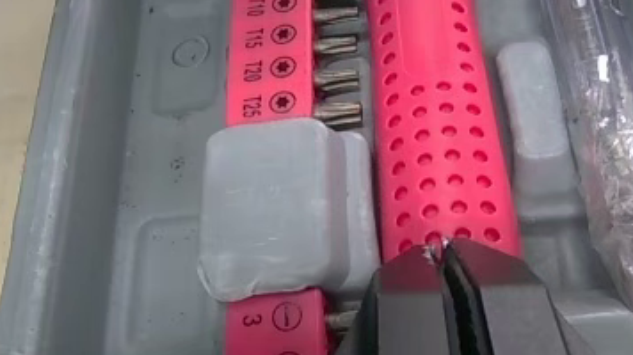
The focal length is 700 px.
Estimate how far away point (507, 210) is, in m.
0.111
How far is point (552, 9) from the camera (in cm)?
13.0
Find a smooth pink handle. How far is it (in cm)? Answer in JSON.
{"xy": [445, 181], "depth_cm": 11.0}
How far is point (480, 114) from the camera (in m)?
0.117
